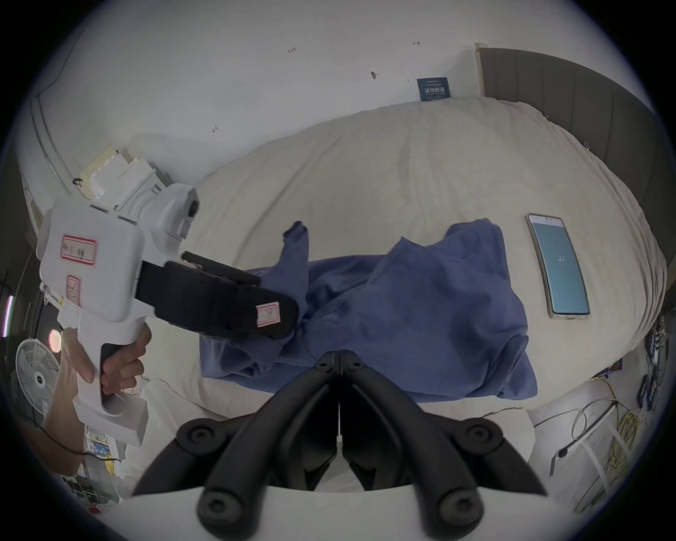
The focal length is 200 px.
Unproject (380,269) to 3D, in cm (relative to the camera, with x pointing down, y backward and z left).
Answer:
(-0.1, -19.5, -4.2)

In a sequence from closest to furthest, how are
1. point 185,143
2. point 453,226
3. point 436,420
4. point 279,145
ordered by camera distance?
1. point 436,420
2. point 453,226
3. point 279,145
4. point 185,143

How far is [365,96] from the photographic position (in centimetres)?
78.1

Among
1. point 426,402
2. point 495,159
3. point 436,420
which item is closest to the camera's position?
point 436,420

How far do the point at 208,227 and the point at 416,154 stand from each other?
58.9cm

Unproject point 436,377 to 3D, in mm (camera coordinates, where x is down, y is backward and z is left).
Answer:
(90, -142, -84)

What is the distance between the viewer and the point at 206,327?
114 mm

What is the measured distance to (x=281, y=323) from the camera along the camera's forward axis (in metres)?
0.154

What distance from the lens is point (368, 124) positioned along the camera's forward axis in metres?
0.579

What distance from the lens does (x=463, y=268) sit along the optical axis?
0.173 metres

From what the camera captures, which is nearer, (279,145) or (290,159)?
(290,159)

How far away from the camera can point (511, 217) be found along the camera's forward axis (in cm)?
21.8

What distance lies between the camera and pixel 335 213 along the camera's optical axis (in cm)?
33.6

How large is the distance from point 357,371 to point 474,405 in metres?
0.164

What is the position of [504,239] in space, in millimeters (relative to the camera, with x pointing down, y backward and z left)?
(-43, -208, -227)

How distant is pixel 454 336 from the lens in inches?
6.03

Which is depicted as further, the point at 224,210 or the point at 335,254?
the point at 224,210

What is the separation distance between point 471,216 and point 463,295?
15.2 cm

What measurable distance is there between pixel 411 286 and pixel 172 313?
0.196 meters

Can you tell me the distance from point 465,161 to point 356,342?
0.391 m

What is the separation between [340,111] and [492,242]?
1092 millimetres

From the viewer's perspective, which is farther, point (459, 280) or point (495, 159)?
point (495, 159)

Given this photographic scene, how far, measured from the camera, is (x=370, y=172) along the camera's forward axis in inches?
14.68
